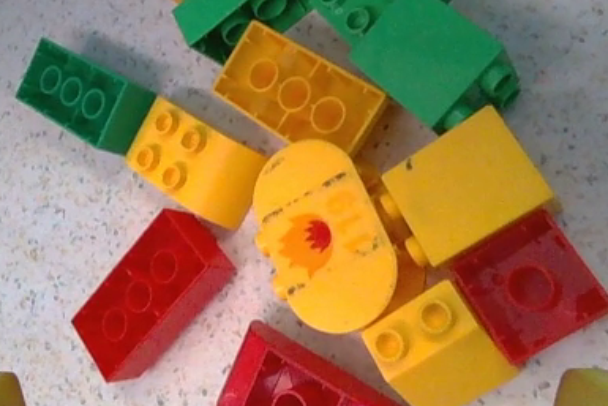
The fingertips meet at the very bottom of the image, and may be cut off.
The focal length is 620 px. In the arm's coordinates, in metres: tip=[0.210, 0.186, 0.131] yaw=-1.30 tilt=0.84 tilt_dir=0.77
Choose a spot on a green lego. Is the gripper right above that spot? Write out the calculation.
Green lego: at (103, 108)
Going straight down, the gripper lands at: (446, 367)
Error right in the picture ≈ -0.137 m
Error up in the picture ≈ 0.104 m
Picture right, in the arm's axes = (cos(yaw), sin(yaw)) = (cos(-1.30), sin(-1.30)) = (0.267, -0.964)
Picture up, in the arm's axes = (-sin(yaw), cos(yaw)) = (0.964, 0.267)
Move = error right * picture right + error up * picture up = -0.137 * (0.267, -0.964) + 0.104 * (0.964, 0.267) = (0.064, 0.160) m
Target = tip + move = (0.210, 0.186) + (0.064, 0.160) = (0.274, 0.346) m
Distance to move = sqrt(0.064^2 + 0.160^2) = 0.172 m
Lined up (within 0.02 m)? 0.172 >= 0.02, so no
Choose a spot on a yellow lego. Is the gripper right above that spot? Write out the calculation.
Yellow lego: at (207, 171)
Going straight down, the gripper lands at: (446, 367)
Error right in the picture ≈ -0.086 m
Error up in the picture ≈ 0.069 m
Picture right, in the arm's axes = (cos(yaw), sin(yaw)) = (cos(-1.30), sin(-1.30)) = (0.267, -0.964)
Picture up, in the arm's axes = (-sin(yaw), cos(yaw)) = (0.964, 0.267)
Move = error right * picture right + error up * picture up = -0.086 * (0.267, -0.964) + 0.069 * (0.964, 0.267) = (0.044, 0.101) m
Target = tip + move = (0.210, 0.186) + (0.044, 0.101) = (0.254, 0.287) m
Distance to move = sqrt(0.044^2 + 0.101^2) = 0.110 m
Lined up (within 0.02 m)? 0.110 >= 0.02, so no
